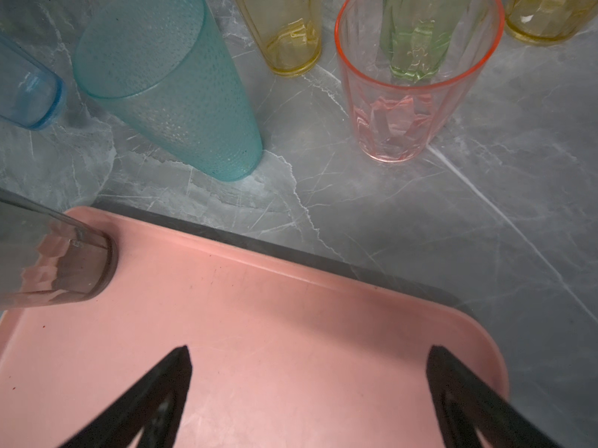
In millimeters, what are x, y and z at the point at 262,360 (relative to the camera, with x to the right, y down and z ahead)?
(-26, 92, 185)

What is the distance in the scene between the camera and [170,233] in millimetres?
221

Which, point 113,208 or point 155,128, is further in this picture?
point 113,208

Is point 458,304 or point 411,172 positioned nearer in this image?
point 458,304

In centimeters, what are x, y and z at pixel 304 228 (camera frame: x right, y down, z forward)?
(0.5, 0.3, 20.7)

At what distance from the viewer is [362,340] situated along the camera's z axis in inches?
6.85

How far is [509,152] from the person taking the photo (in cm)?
18.8

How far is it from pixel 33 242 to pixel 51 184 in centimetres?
15.2

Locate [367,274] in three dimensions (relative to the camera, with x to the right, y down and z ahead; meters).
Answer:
(0.051, 0.035, 0.187)

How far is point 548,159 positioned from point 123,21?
300mm

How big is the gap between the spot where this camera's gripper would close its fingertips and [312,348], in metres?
0.091

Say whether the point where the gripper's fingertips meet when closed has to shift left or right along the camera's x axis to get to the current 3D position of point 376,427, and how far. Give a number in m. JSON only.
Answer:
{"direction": "right", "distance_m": 0.047}

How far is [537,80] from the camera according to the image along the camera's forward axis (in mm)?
198

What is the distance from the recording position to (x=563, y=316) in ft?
0.510

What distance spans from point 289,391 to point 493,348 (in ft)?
0.426

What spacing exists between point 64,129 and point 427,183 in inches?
15.62

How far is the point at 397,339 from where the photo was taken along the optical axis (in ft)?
0.556

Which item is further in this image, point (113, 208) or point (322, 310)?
point (113, 208)

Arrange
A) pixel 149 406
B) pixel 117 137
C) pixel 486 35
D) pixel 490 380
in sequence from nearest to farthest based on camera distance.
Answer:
1. pixel 149 406
2. pixel 486 35
3. pixel 490 380
4. pixel 117 137

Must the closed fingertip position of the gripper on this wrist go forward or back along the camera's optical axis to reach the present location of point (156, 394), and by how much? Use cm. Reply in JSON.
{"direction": "back", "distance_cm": 1.8}

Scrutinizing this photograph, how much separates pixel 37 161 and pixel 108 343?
227 millimetres

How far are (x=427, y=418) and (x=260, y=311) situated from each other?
0.124 metres

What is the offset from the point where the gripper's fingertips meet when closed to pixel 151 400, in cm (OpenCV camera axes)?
(-4.5, 0.0, -2.0)

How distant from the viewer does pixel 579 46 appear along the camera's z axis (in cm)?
19.8

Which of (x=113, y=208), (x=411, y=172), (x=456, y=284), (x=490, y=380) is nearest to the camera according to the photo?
(x=490, y=380)

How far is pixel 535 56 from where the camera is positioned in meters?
0.204

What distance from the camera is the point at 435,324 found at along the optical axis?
16.7 cm
